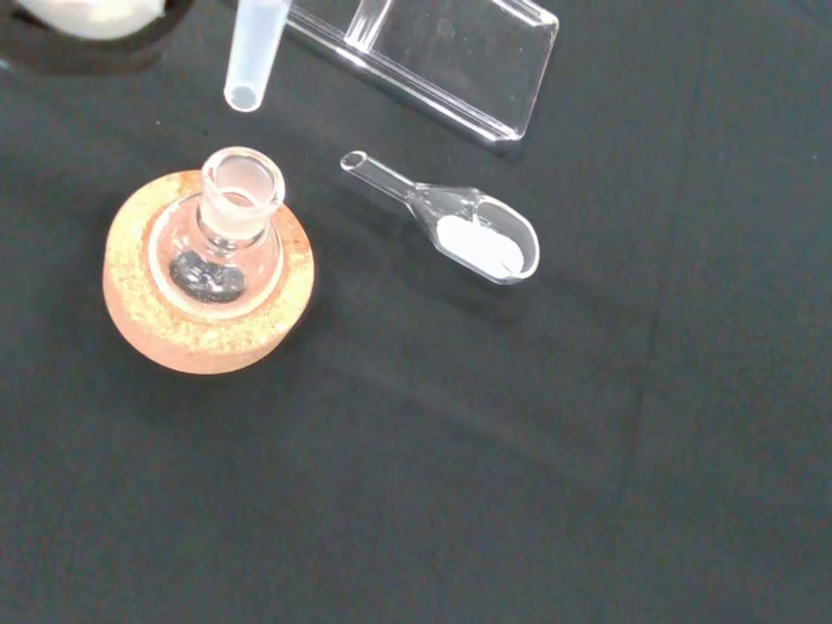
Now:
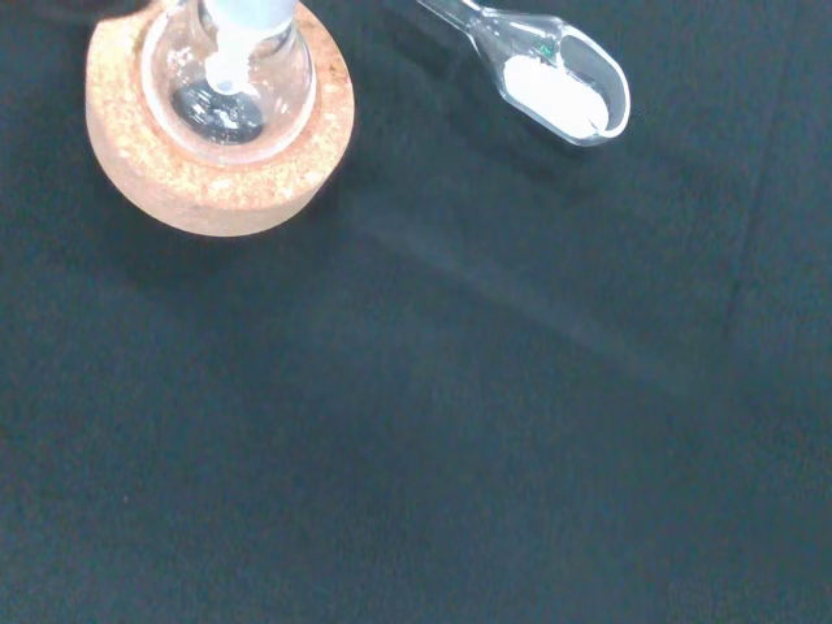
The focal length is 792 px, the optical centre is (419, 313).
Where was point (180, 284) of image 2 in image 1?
[176, 414]
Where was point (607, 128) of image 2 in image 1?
[522, 270]
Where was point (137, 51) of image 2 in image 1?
[144, 238]
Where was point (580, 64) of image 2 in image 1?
[496, 222]
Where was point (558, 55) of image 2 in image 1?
[475, 216]
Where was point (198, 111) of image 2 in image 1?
[192, 280]
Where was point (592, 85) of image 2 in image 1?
[508, 236]
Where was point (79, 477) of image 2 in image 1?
[97, 576]
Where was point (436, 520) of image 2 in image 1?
[390, 603]
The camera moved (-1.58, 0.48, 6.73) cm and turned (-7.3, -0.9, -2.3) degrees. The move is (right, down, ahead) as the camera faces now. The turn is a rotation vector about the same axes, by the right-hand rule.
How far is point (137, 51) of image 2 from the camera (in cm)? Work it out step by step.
Match in image 1: (144, 238)
Lens distortion: small
Corrected for the turn = (144, 238) rotated by (7.3, 0.9, 2.3) degrees = (157, 124)
Disparity in y = 124 - 51 = 73 px
Pixels from centre = 124 - 313 = -189 px
Depth = (focal length * move down - pixels from centre * move ahead) / disparity = (792 * 0.48 - (-189) * 6.73) / 73 = (380.16 - (-1271.97)) / 73 = 1652.13 / 73 = 22.6 cm
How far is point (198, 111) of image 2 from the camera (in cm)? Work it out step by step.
Match in image 1: (192, 280)
Lens distortion: small
Corrected for the turn = (192, 280) rotated by (7.3, 0.9, 2.3) degrees = (206, 169)
Disparity in y = 169 - 111 = 58 px
Pixels from centre = 169 - 313 = -144 px
Depth = (focal length * move down - pixels from centre * move ahead) / disparity = (792 * 0.48 - (-144) * 6.73) / 58 = (380.16 - (-969.12)) / 58 = 1349.28 / 58 = 23.3 cm
